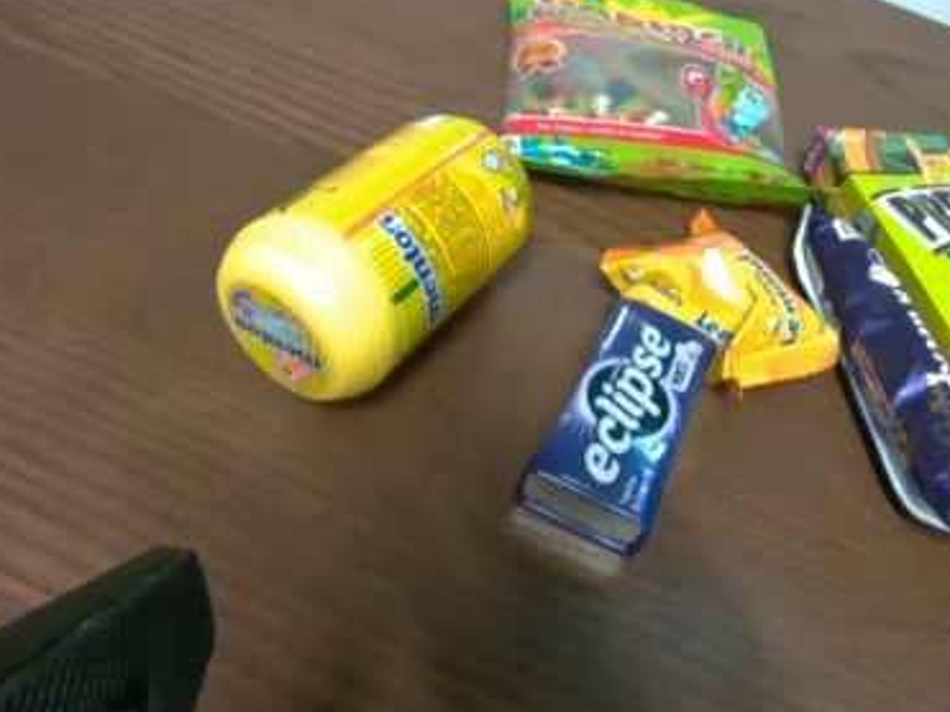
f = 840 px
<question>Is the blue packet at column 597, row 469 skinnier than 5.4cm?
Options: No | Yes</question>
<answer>Yes</answer>
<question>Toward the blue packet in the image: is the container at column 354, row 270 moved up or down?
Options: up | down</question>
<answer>down</answer>
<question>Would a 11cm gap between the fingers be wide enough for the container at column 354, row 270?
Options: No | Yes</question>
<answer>Yes</answer>
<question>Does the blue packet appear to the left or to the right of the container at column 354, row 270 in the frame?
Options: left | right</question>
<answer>right</answer>
